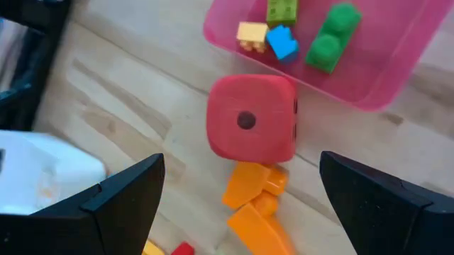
Q: From which side should air be blown at the green brick at column 339, row 25 to move it toward the photo's middle, right or left?
A: right
Q: Should a hand pushing the green brick at column 339, row 25 toward the gripper rest on its right side, camera's view?
A: yes
